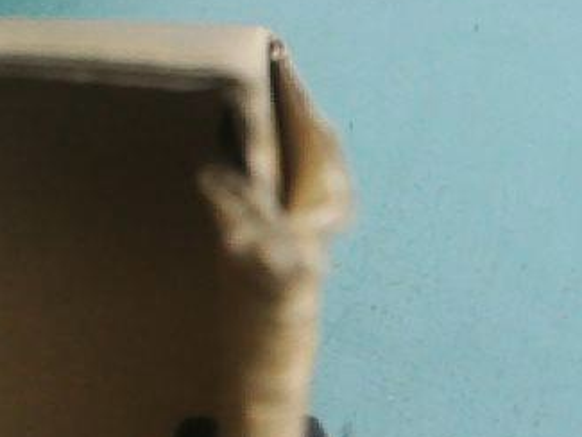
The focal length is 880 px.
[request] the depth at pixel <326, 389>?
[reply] roughly 39.0cm
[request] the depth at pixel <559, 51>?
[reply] roughly 46.2cm
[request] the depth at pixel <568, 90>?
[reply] roughly 45.8cm
